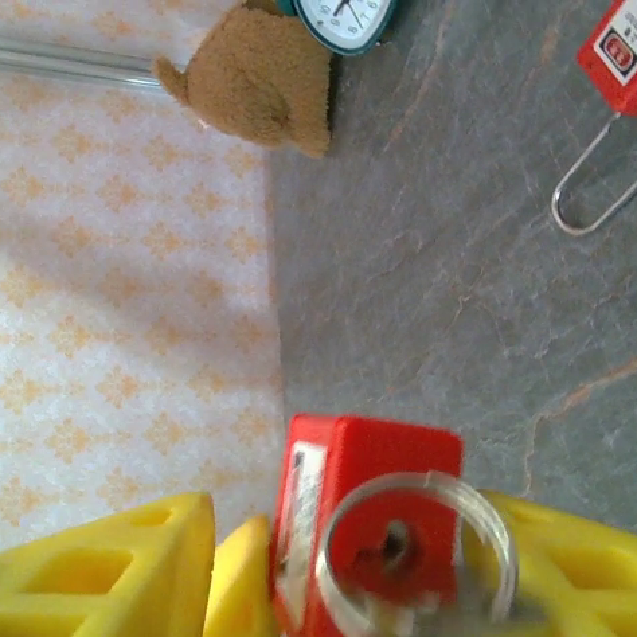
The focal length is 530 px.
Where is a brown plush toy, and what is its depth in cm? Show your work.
Location: (256, 79)
Opposite edges: (207, 35), (328, 129)
Span in the image = √((328 - 207)² + (129 - 35)²) = 153 px
True span ≈ 14.5 cm
Depth = focal length · true span / span in the image = 530 · 14.5 / 153 = 50.2 cm
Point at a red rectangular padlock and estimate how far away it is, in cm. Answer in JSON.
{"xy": [336, 453], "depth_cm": 7.4}
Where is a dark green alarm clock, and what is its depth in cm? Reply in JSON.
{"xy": [348, 26], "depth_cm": 41.6}
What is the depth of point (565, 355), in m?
0.26
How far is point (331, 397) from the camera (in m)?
0.56
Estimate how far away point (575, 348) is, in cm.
25.6
